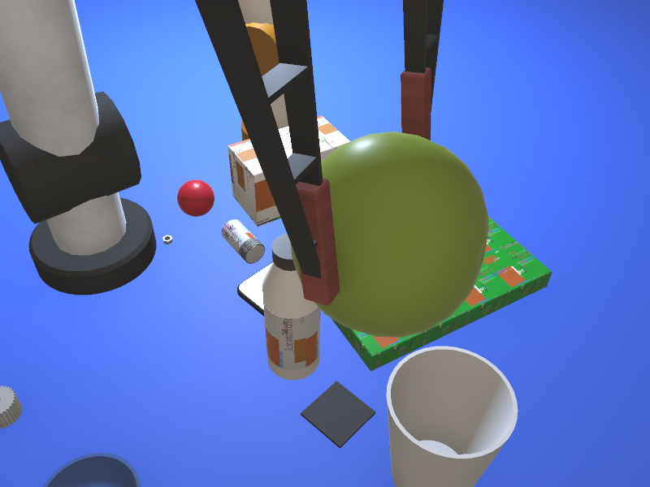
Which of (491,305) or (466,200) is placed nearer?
(466,200)

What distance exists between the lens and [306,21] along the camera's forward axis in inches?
5.38

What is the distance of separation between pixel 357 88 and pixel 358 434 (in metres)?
0.58

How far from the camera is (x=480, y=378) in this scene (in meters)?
0.49

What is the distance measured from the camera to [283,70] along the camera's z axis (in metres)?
0.14

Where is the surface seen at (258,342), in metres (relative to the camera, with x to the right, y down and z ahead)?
(-0.064, 0.097, 0.629)

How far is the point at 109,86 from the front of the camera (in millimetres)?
972

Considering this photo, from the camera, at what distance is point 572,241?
29.19 inches

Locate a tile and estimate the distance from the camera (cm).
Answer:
[338, 414], 57.0 cm

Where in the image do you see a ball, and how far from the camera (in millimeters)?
(196, 198), 732 millimeters

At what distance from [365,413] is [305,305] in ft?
0.39

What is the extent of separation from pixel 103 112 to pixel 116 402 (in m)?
0.27

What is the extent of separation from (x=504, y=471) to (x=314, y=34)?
0.81 meters

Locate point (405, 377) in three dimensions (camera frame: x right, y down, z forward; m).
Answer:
(0.060, 0.101, 0.488)

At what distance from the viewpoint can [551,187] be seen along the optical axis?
81.2cm

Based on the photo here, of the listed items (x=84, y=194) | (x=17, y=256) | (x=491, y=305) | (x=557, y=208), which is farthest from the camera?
(x=557, y=208)

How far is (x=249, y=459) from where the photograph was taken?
1.772 ft

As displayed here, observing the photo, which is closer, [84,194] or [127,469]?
[127,469]

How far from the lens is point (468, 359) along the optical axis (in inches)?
19.17
